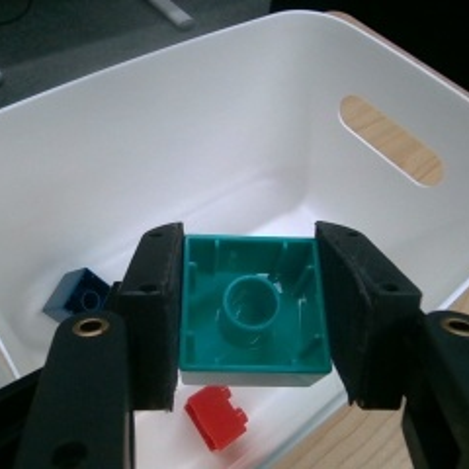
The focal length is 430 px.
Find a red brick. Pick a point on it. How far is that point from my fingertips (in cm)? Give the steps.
Where the fingertips would meet: at (244, 263), depth ≈ 11.4 cm
Red brick: at (217, 415), depth ≈ 24.1 cm
Ahead = object depth − fingertip depth = 24.1 − 11.4 = 12.7 cm
Right of the fingertips ≈ -0.4 cm
Down from the fingertips ≈ 9.5 cm
Total distance = √(ahead² + right² + down²) = √(12.7² + (-0.4)² + 9.5²) = 15.9 cm
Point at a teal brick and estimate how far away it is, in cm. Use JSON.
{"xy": [253, 311], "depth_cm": 9.9}
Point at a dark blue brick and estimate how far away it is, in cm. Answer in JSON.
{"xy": [79, 294], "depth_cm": 27.0}
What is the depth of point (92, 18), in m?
1.65
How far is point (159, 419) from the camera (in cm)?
25.7
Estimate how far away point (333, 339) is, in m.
0.09
